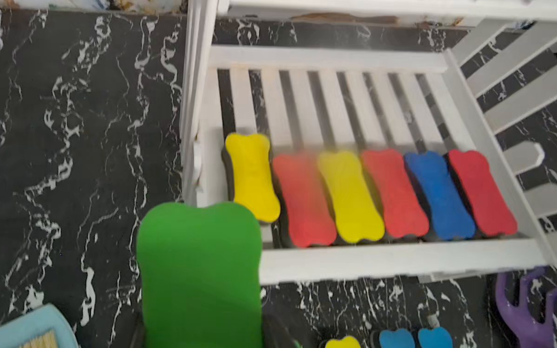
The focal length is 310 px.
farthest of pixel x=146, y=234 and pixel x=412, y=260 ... Pixel x=412, y=260
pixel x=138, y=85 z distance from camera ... 41.1 cm
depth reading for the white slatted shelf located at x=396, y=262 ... 26.6 cm
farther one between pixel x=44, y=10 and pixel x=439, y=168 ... Pixel x=44, y=10
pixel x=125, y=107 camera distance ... 39.3 cm
